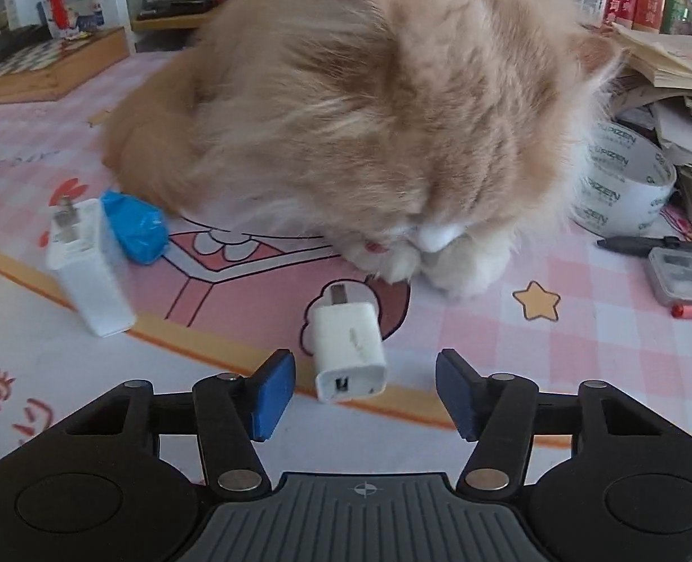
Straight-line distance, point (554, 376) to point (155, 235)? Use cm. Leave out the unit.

20.2

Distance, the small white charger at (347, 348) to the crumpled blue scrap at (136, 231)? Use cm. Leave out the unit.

12.4

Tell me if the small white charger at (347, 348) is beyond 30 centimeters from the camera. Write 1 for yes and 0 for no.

0

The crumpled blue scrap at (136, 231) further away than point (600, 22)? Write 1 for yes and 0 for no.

0

